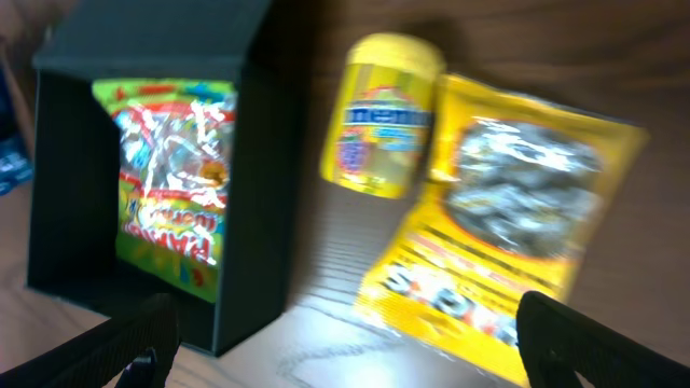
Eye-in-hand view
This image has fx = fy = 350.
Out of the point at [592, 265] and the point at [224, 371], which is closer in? the point at [592, 265]
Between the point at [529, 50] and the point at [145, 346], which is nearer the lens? the point at [145, 346]
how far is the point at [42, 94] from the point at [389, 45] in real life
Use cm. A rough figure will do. approx. 28cm
